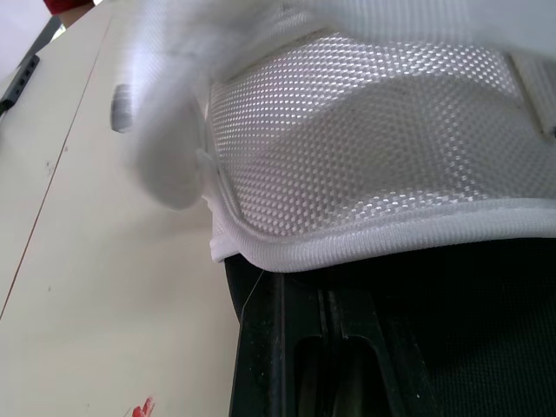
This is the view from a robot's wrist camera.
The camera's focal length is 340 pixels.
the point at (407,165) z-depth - 6.2 centimeters
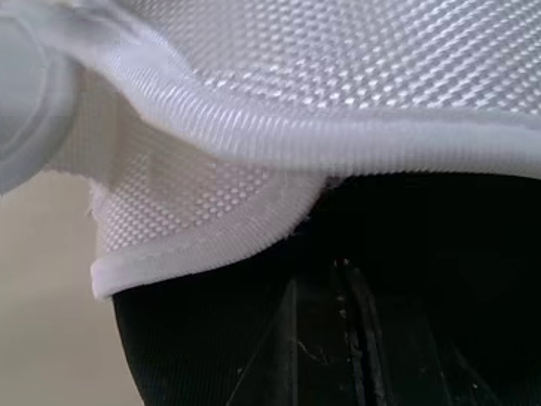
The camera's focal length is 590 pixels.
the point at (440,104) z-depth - 7.0 centimeters
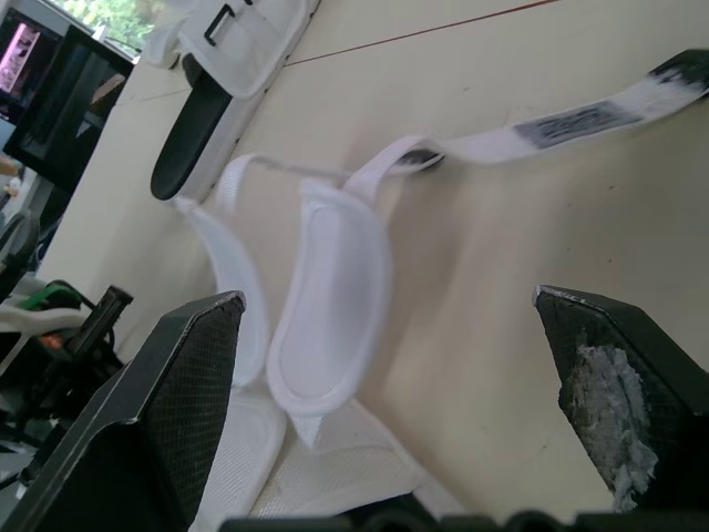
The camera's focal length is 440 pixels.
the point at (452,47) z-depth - 24.0 centimeters
